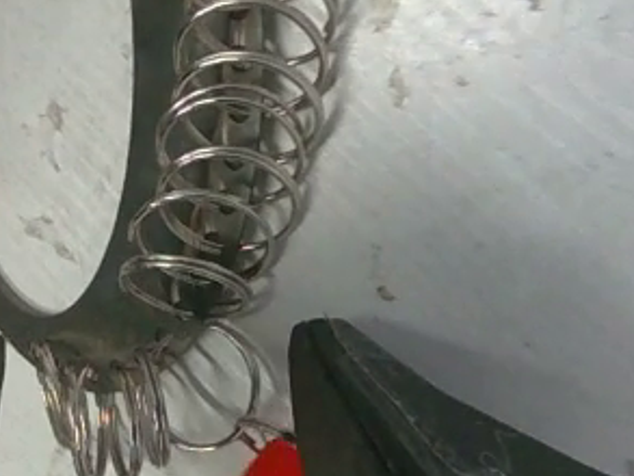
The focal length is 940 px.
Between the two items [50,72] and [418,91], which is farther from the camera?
[50,72]

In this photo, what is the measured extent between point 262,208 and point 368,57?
0.032 metres

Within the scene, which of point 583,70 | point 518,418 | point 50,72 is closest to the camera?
point 583,70

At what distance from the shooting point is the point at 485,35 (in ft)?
0.426

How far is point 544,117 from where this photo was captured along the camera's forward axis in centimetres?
12.9

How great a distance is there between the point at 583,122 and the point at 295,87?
0.042m

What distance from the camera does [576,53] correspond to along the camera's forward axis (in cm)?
12.5

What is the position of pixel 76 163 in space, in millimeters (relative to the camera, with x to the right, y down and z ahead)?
(-46, -14, 174)

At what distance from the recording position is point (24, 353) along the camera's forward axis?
0.198 meters

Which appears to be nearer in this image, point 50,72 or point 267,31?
point 267,31

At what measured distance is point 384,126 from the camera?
141mm

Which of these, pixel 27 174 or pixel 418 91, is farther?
pixel 27 174

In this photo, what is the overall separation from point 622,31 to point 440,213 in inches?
1.38

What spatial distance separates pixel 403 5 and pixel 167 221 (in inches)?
2.22

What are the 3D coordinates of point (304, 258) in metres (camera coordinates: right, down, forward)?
(-0.003, 0.003, 0.155)

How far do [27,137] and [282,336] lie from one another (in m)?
0.065

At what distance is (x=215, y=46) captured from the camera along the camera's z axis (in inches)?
5.75

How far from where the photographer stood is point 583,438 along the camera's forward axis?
0.464 ft

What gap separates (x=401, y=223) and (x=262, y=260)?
26mm

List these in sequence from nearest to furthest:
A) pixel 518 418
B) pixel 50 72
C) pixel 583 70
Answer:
1. pixel 583 70
2. pixel 518 418
3. pixel 50 72

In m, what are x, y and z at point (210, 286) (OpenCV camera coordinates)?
(-0.019, 0.008, 0.163)

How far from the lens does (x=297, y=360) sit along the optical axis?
0.146m

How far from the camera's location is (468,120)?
0.441 ft
